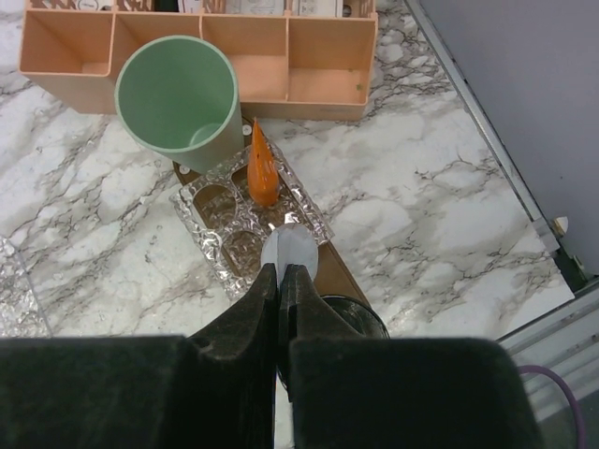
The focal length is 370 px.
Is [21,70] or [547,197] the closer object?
[21,70]

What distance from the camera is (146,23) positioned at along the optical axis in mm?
346

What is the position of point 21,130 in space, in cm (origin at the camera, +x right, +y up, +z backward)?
(-31.8, 10.9, -41.4)

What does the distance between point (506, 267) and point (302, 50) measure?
32.1 cm

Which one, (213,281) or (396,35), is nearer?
(213,281)

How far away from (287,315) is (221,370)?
0.050 meters

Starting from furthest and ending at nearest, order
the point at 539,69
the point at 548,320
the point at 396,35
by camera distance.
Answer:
the point at 396,35
the point at 548,320
the point at 539,69

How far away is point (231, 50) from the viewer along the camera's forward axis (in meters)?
0.387

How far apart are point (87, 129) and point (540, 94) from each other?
491mm

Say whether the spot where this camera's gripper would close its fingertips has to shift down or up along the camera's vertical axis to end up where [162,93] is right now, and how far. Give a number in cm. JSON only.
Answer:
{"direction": "up", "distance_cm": 12.8}

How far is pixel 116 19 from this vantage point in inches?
13.25

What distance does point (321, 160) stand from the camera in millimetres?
412

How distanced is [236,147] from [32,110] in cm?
27.9

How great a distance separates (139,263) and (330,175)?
0.753 feet

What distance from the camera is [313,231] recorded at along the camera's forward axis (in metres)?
0.293

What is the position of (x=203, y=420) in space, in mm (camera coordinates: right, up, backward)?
(-10, -20, -37)

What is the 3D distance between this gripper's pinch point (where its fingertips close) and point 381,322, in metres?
0.137

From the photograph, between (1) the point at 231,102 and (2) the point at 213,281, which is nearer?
(1) the point at 231,102

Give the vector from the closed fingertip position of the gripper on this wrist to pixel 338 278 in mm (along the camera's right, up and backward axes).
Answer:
(44, -34, -222)

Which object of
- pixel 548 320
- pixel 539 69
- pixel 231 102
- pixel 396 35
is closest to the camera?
pixel 231 102

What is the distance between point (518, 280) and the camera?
0.399 meters

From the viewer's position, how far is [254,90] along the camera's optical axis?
395 millimetres

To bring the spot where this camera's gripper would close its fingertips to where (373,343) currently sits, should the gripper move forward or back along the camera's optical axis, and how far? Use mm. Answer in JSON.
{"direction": "back", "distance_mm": 115}

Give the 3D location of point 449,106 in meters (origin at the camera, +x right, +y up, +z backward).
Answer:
(0.170, 0.138, -0.420)

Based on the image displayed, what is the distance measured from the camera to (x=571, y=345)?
0.393m

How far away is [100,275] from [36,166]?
0.145 metres

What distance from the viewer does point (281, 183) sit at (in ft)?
0.989
